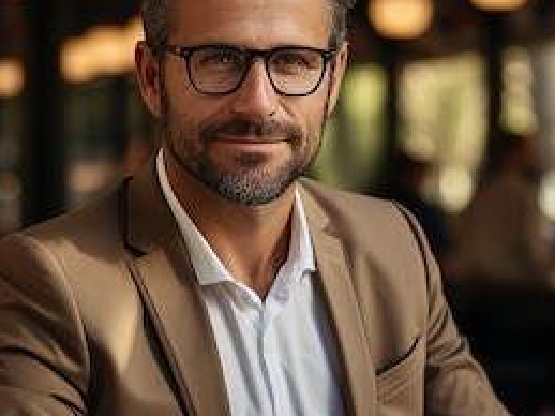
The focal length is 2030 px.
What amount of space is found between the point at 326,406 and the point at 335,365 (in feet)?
0.16

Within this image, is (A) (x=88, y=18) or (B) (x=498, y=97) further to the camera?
(A) (x=88, y=18)

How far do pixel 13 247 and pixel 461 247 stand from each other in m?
8.64

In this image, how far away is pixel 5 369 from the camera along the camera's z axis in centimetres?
215

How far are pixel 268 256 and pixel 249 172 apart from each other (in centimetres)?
19

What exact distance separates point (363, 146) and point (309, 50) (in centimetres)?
2273

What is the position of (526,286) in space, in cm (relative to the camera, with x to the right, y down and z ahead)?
(122, 38, 990)

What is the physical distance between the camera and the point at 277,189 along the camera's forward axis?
224 centimetres

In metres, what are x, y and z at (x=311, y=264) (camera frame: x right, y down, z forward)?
(0.04, 0.07, 2.41)

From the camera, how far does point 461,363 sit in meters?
2.60

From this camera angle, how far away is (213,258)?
2.32 meters

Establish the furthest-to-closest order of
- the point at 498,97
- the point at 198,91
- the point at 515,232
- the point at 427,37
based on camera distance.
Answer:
the point at 427,37 → the point at 498,97 → the point at 515,232 → the point at 198,91

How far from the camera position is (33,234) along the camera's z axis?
7.38 ft

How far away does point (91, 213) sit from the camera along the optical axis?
91.5 inches

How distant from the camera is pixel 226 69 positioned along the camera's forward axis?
220cm

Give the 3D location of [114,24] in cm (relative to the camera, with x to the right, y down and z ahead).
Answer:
(-161, -182, 2040)

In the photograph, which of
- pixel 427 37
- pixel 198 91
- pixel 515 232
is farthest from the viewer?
pixel 427 37

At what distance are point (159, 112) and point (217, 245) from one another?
0.55ft

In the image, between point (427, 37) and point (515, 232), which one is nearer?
point (515, 232)

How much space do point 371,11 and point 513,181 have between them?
108 inches

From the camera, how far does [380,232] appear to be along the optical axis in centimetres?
253

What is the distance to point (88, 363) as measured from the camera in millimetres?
2186

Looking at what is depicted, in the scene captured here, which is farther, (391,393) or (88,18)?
(88,18)
